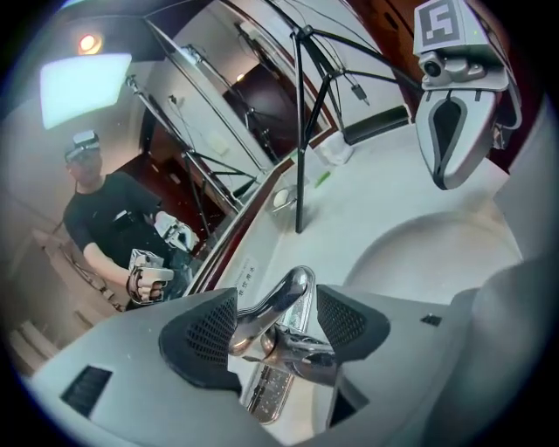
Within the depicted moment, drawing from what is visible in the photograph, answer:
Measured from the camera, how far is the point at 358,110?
1.412 ft

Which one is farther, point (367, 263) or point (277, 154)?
point (277, 154)

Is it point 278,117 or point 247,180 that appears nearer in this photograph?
point 278,117

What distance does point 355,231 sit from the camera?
237 millimetres

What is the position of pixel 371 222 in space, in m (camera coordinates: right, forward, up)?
(0.187, 0.227, -0.001)

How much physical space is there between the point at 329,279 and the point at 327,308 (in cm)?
13.6

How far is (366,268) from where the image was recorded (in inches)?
7.01

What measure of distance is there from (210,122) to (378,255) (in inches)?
37.89

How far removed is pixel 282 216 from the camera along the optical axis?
392 mm

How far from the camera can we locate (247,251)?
26.7 cm

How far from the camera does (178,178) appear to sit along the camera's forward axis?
51.71 inches

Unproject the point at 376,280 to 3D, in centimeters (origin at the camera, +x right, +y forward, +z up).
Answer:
(14.6, 15.6, -8.7)

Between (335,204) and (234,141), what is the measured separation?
0.696 meters

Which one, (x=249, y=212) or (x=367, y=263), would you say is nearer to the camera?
(x=367, y=263)

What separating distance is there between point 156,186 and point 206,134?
98.2 centimetres

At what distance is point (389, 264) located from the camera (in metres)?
0.158

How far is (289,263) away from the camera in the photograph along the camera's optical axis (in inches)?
11.08

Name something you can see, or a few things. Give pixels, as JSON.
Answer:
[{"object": "chrome faucet lever", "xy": [284, 297]}]
